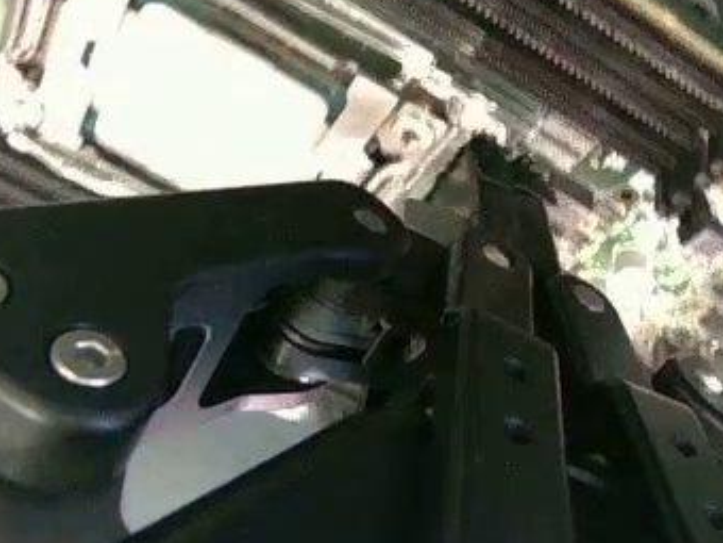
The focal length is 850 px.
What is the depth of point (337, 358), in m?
0.114
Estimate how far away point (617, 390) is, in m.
0.098
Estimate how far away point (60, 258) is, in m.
0.078
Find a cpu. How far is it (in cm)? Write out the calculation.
Pixel: (205, 92)
Opposite edges: (108, 63), (310, 164)
Apparent size = sqrt((310 - 108)^2 + (164 - 63)^2) = 226 px
Actual size: about 4.3 cm
Distance = focal length * actual size / apparent size = 850 * 4.3 / 226 = 16.2 cm
